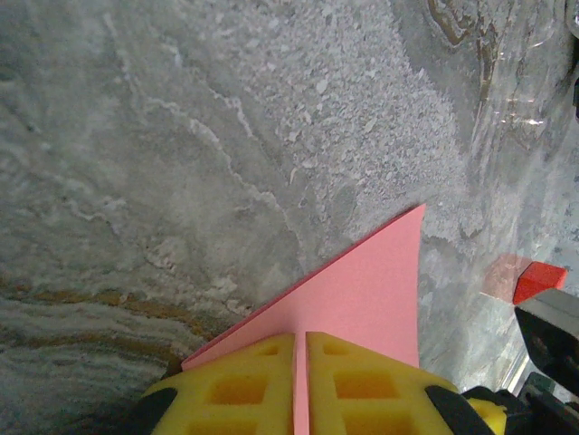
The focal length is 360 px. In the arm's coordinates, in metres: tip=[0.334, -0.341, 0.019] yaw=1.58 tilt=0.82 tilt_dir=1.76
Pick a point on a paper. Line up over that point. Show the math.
Paper: at (360, 301)
Where the gripper would land: (289, 345)
Gap right in the picture ≈ 0.033 m
Gap up in the picture ≈ -0.001 m
Picture right, in the arm's axes = (cos(yaw), sin(yaw)) = (cos(1.58), sin(1.58)) = (-0.009, 1.000)
Picture up, in the arm's axes = (-sin(yaw), cos(yaw)) = (-1.000, -0.009)
Move = gap right * picture right + gap up * picture up = 0.033 * (-0.009, 1.000) + (-0.001) * (-1.000, -0.009) = (0.001, 0.033) m
Target = tip + move = (0.334, -0.341) + (0.001, 0.033) = (0.335, -0.308) m
Length of the move = sqrt(0.001^2 + 0.033^2) = 0.033 m
Lined up before moving (within 0.02 m)? 0.033 >= 0.02, so no
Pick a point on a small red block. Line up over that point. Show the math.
Small red block: at (539, 276)
Where the gripper would land: (289, 345)
Gap right in the picture ≈ 0.322 m
Gap up in the picture ≈ -0.098 m (measured parallel to the ground, though from here the point appears above the landing spot)
Picture right, in the arm's axes = (cos(yaw), sin(yaw)) = (cos(1.58), sin(1.58)) = (-0.009, 1.000)
Picture up, in the arm's axes = (-sin(yaw), cos(yaw)) = (-1.000, -0.009)
Move = gap right * picture right + gap up * picture up = 0.322 * (-0.009, 1.000) + (-0.098) * (-1.000, -0.009) = (0.095, 0.323) m
Target = tip + move = (0.334, -0.341) + (0.095, 0.323) = (0.429, -0.018) m
Length of the move = sqrt(0.095^2 + 0.323^2) = 0.337 m
Lined up before moving (within 0.02 m)? 0.337 >= 0.02, so no
